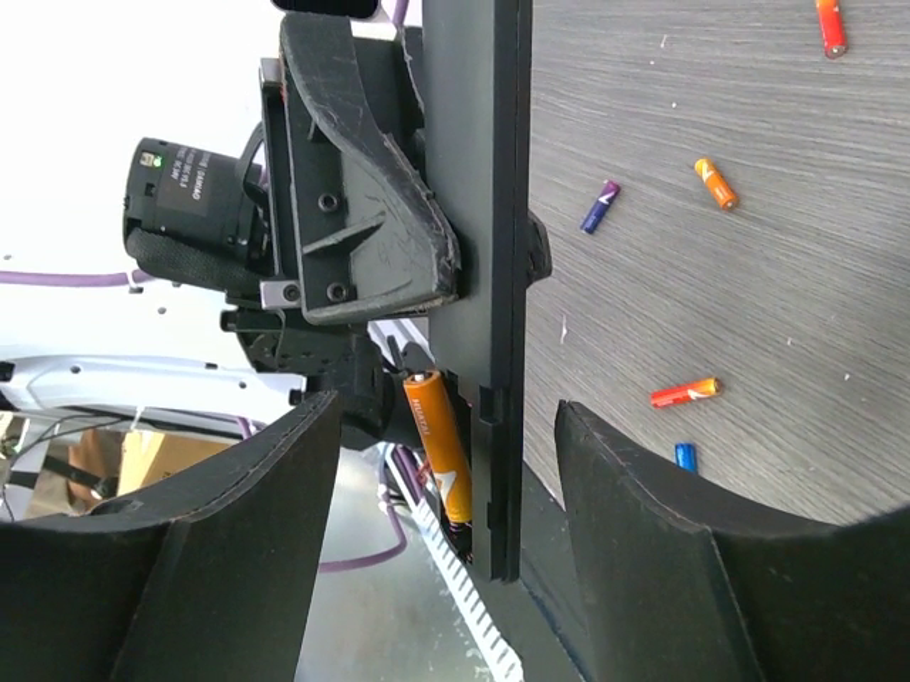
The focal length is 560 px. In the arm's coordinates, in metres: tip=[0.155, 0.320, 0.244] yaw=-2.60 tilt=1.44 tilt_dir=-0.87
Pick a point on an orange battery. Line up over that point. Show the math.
Orange battery: pixel (437, 445)
Spot straight below the gripper: (446, 407)
Offset right in the picture ≈ -0.001 m
Offset up in the picture ≈ -0.011 m
Picture right, in the arm's axes = (cos(yaw), sin(yaw)) = (cos(-2.60), sin(-2.60)) = (-0.857, -0.516)
Picture up, in the arm's axes = (-sin(yaw), cos(yaw)) = (0.516, -0.857)
Move = offset right * picture right + offset up * picture up = -0.001 * (-0.857, -0.516) + (-0.011) * (0.516, -0.857) = (-0.005, 0.010) m
New position = tip + move = (0.155, 0.320) + (-0.005, 0.010) = (0.150, 0.330) m
Length of the move = sqrt((-0.005)^2 + 0.010^2) = 0.011 m
Lined up to begin with (within 0.02 m)? 0.011 < 0.02, so yes
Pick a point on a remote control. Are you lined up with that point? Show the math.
Remote control: pixel (484, 213)
Spot straight below the gripper: (446, 407)
Offset right in the picture ≈ 0.045 m
Offset up in the picture ≈ 0.022 m
Picture right, in the arm's axes = (cos(yaw), sin(yaw)) = (cos(-2.60), sin(-2.60)) = (-0.857, -0.516)
Picture up, in the arm's axes = (-sin(yaw), cos(yaw)) = (0.516, -0.857)
Move = offset right * picture right + offset up * picture up = 0.045 * (-0.857, -0.516) + 0.022 * (0.516, -0.857) = (-0.027, -0.042) m
New position = tip + move = (0.155, 0.320) + (-0.027, -0.042) = (0.128, 0.278) m
Length of the move = sqrt((-0.027)^2 + (-0.042)^2) = 0.050 m
Lined up (within 0.02 m)? 0.050 >= 0.02, so no
